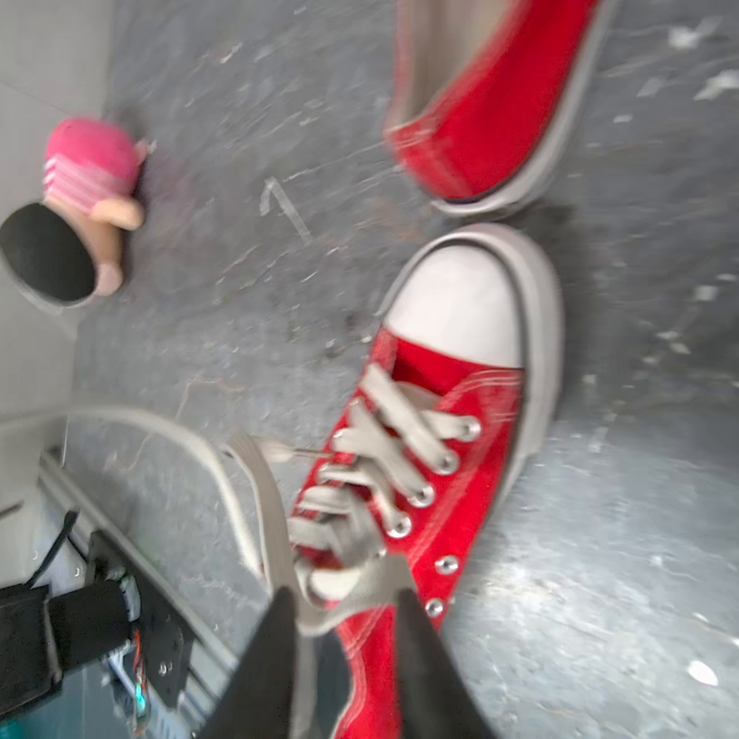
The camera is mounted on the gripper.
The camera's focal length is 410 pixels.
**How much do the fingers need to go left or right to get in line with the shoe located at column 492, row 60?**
Probably 49 mm right.

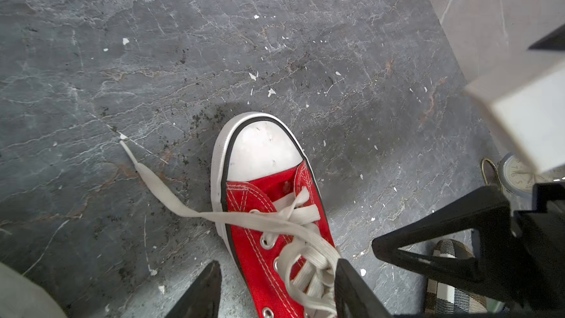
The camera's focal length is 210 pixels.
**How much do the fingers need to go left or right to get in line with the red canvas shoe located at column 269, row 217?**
Probably 6 mm left.

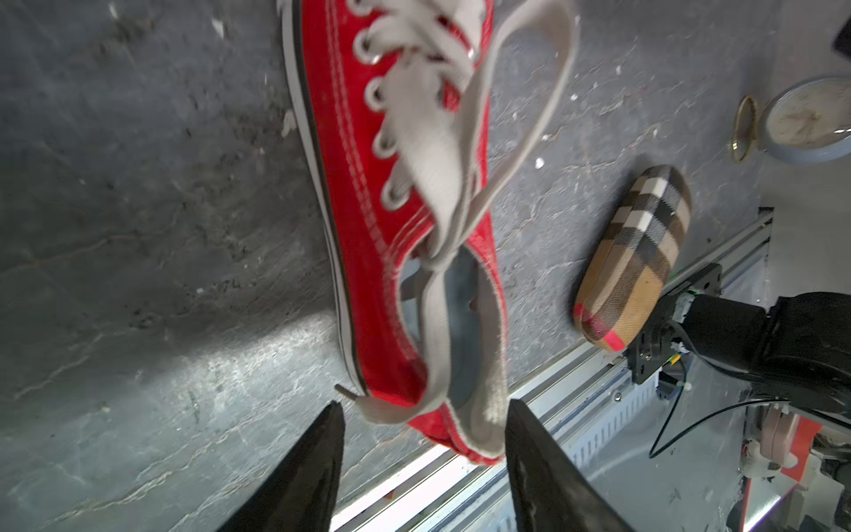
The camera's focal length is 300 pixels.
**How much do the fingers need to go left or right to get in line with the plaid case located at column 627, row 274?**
Probably 158 mm right.

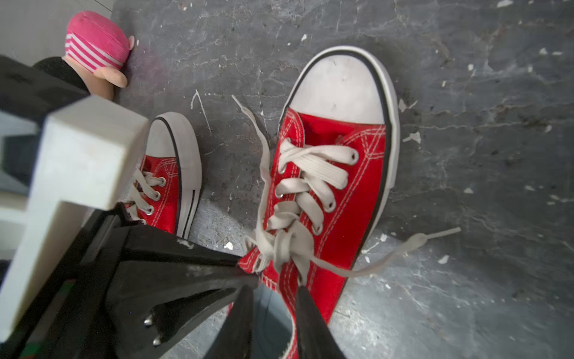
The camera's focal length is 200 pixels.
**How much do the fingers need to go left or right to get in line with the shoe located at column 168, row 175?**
Probably 121 mm left.

